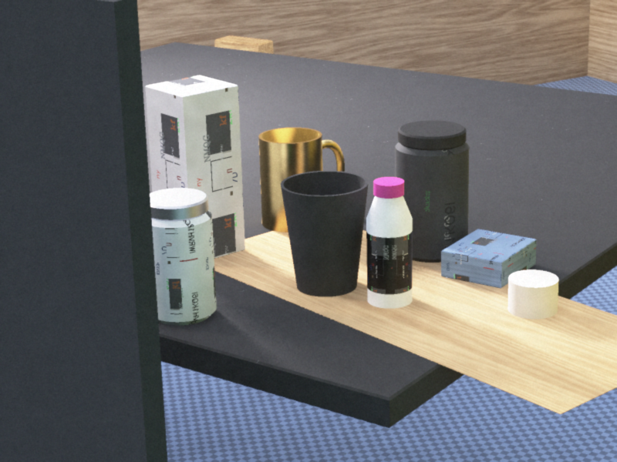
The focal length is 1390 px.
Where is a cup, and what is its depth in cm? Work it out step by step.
Location: (325, 229)
Endpoints: (324, 171), (324, 296)
Apparent span = 296 - 171 = 125 px
True span ≈ 13.4 cm
Depth = focal length · true span / apparent span = 1390 · 13.4 / 125 = 149.0 cm
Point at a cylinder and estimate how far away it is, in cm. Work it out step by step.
Location: (533, 294)
Endpoints: (508, 294), (557, 294)
Apparent span = 557 - 508 = 49 px
True span ≈ 4.7 cm
Depth = focal length · true span / apparent span = 1390 · 4.7 / 49 = 133.3 cm
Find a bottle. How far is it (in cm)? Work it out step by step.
Location: (389, 246)
Endpoints: (389, 177), (389, 308)
Apparent span = 308 - 177 = 131 px
True span ≈ 13.1 cm
Depth = focal length · true span / apparent span = 1390 · 13.1 / 131 = 139.0 cm
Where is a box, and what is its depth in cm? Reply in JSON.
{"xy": [487, 258], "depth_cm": 142.4}
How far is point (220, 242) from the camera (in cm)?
153.0
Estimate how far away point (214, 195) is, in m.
1.509
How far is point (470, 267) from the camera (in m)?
1.435
